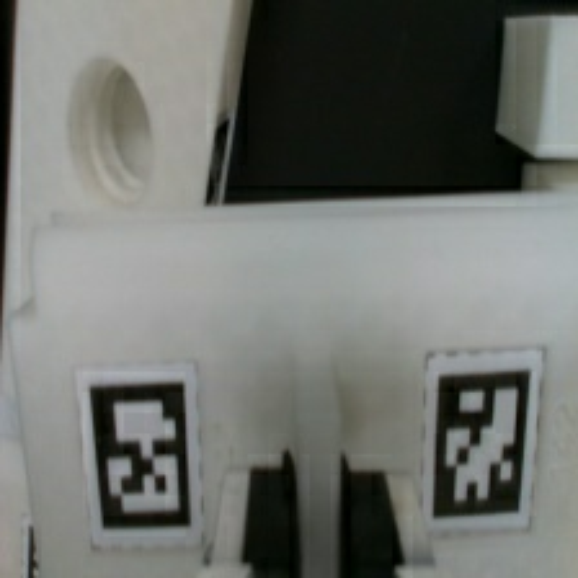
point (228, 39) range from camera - 11.2 centimetres.
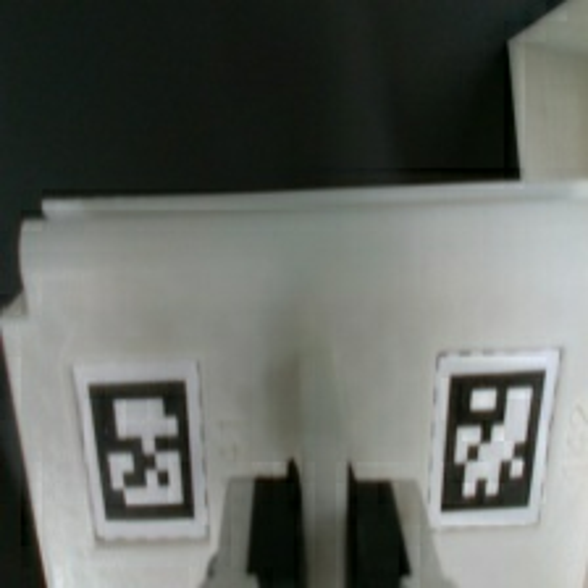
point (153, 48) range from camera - 13.4 centimetres.
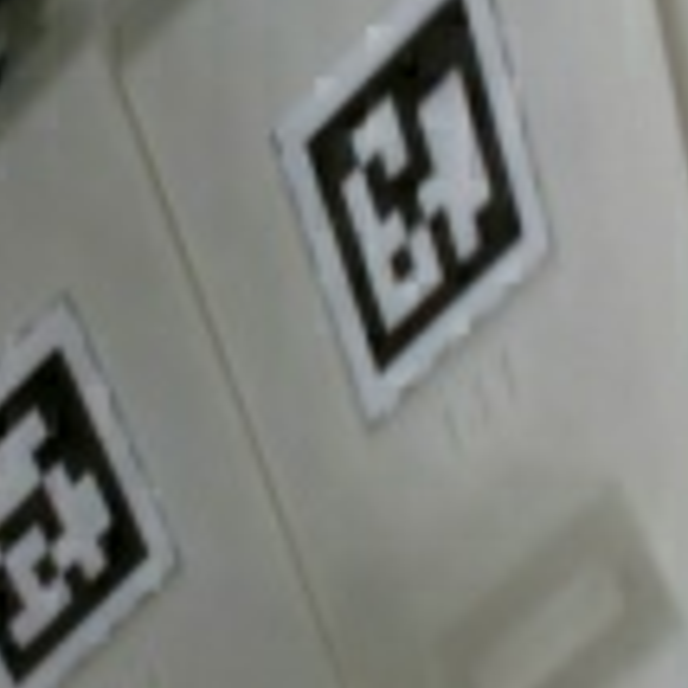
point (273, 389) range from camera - 12.0 centimetres.
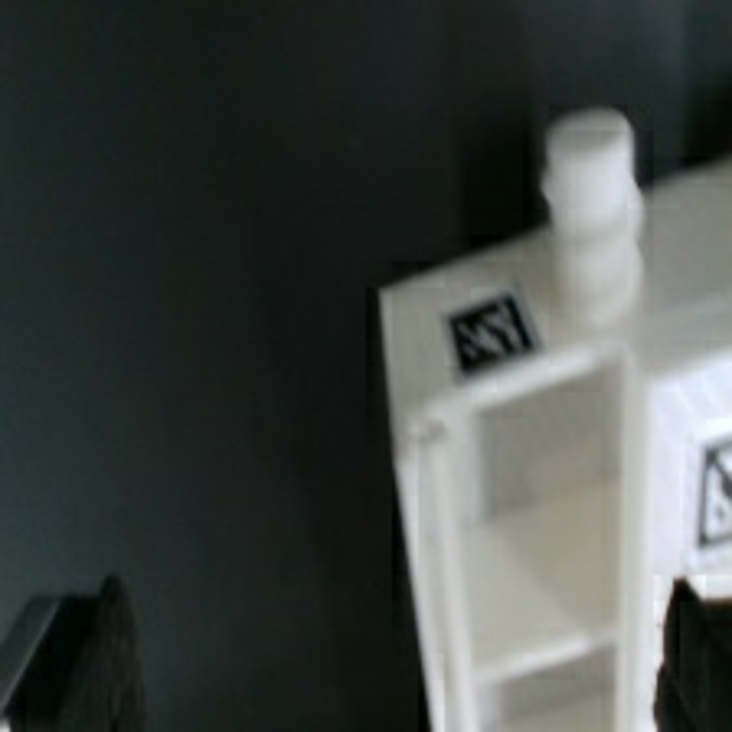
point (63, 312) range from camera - 17.5 centimetres.
